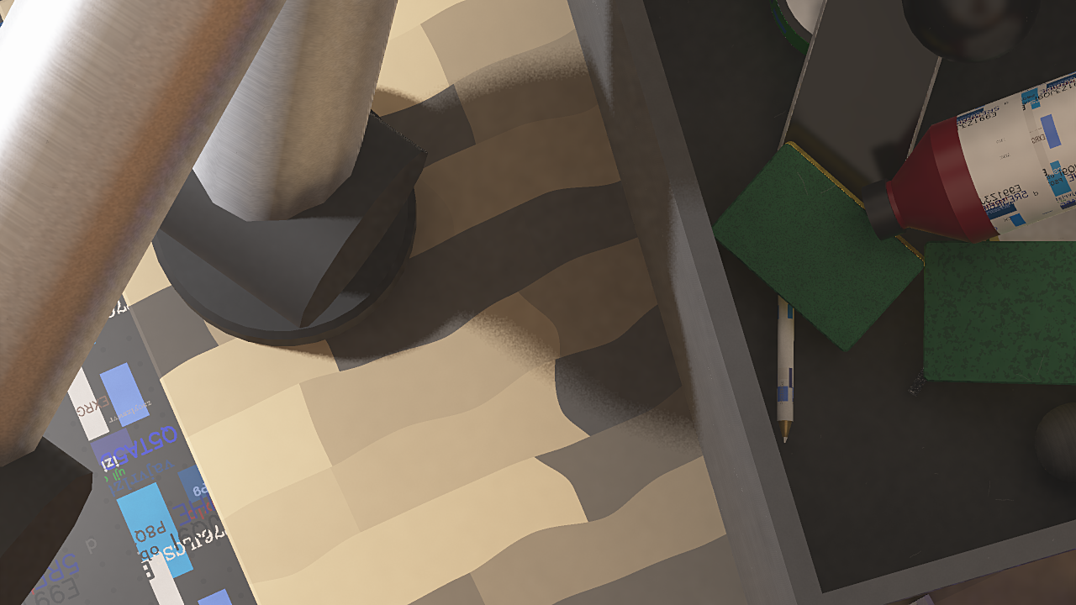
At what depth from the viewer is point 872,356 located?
1.58 metres

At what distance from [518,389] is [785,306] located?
150 mm

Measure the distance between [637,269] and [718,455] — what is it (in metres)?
0.14

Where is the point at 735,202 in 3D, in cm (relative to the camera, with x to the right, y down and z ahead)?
(10.4, -5.3, 154.6)

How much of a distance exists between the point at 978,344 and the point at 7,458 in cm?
63.3

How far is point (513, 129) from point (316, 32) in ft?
1.32

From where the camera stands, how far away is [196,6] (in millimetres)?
986

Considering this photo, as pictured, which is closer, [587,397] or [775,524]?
[775,524]

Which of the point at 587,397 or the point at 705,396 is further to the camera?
the point at 587,397

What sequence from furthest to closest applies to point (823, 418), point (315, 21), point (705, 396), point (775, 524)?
point (823, 418), point (705, 396), point (775, 524), point (315, 21)

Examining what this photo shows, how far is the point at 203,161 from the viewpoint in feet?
4.55

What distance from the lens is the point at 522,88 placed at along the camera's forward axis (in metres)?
1.60

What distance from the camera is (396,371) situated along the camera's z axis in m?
1.58

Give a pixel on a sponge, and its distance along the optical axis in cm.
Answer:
(816, 246), 154.2 cm

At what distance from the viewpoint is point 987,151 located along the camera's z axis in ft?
4.83

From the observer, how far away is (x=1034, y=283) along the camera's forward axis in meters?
1.52

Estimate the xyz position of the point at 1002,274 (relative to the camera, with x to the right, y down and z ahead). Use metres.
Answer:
(0.243, -0.015, 1.531)

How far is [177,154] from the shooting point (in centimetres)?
102.1
